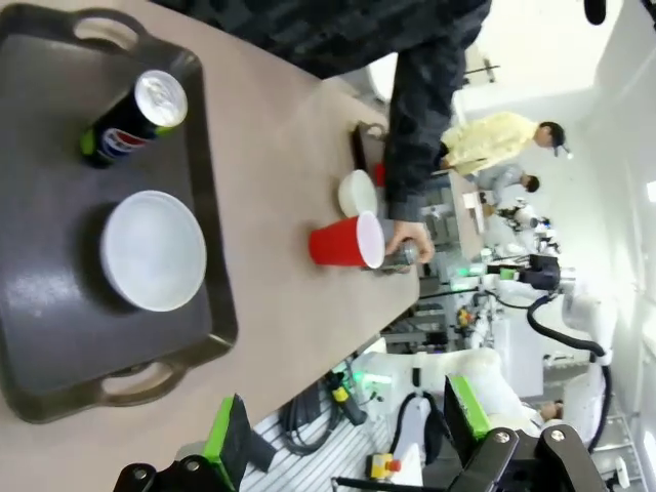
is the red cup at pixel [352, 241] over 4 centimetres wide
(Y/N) Y
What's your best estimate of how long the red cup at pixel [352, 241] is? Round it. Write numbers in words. Fourteen centimetres
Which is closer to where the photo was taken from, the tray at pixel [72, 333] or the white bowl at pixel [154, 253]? The tray
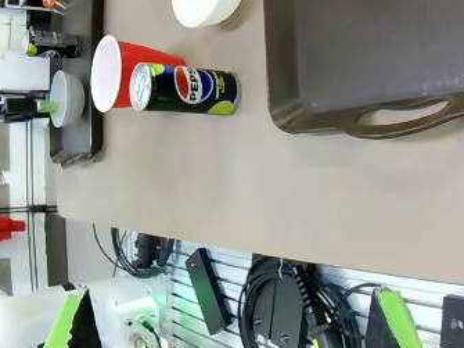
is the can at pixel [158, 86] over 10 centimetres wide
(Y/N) N
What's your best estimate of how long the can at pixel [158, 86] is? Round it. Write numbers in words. Twelve centimetres
